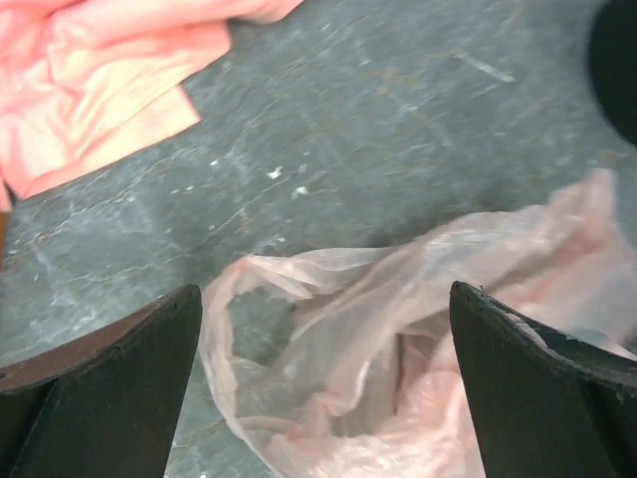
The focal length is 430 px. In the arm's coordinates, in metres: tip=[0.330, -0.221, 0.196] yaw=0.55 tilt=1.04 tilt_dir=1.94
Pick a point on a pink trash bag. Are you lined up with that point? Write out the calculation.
Pink trash bag: at (349, 410)
Where the gripper would land if it went straight down: (255, 295)
Gap right in the image ~ 0.052 m
Gap up in the image ~ -0.073 m
Image right, in the arm's axes = (cos(yaw), sin(yaw)) = (cos(0.55), sin(0.55)) = (0.853, 0.523)
Image up, in the arm's axes = (-sin(yaw), cos(yaw)) = (-0.523, 0.853)
Move = gap right * image right + gap up * image up = 0.052 * (0.853, 0.523) + (-0.073) * (-0.523, 0.853) = (0.083, -0.035) m
Target = tip + move = (0.330, -0.221) + (0.083, -0.035) = (0.413, -0.256) m
Length of the move = sqrt(0.083**2 + (-0.035)**2) = 0.090 m
Lined up (within 0.02 m)? 0.090 >= 0.02, so no
